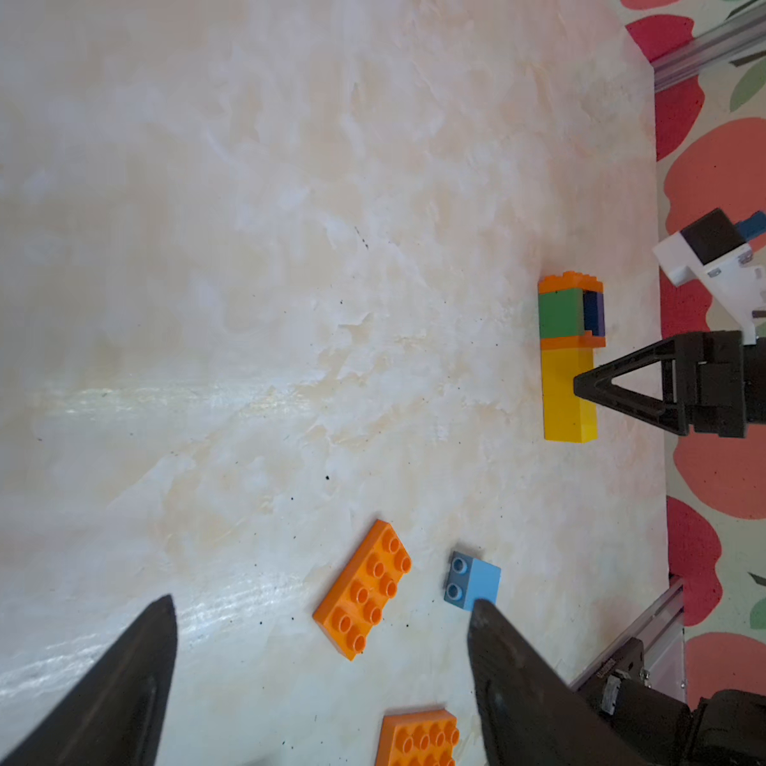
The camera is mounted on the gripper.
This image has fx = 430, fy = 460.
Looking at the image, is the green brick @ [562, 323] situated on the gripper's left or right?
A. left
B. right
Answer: B. right
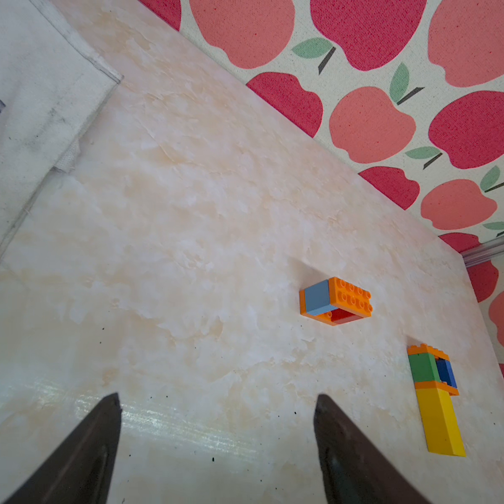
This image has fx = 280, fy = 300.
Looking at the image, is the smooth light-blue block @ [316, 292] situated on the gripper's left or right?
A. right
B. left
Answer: A. right
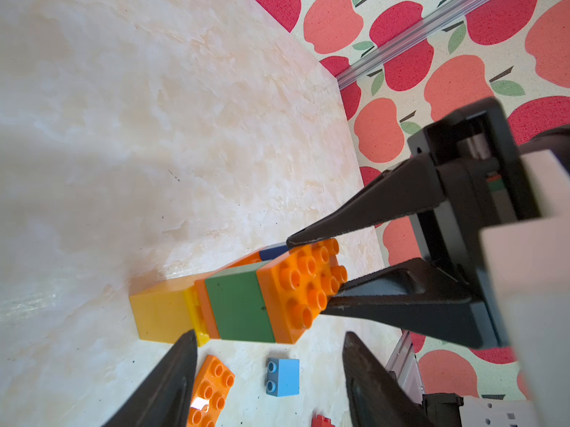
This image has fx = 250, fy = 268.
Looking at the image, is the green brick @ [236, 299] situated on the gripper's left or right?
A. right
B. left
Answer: B. left
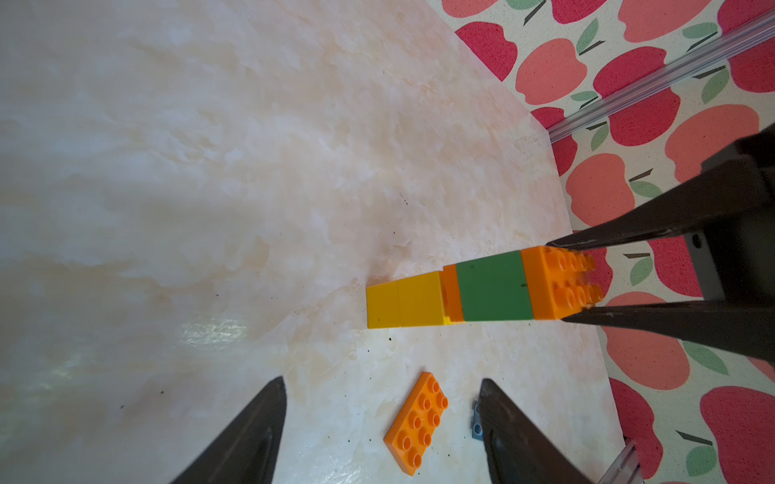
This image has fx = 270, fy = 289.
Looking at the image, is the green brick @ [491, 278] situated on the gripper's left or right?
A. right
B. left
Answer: A. right
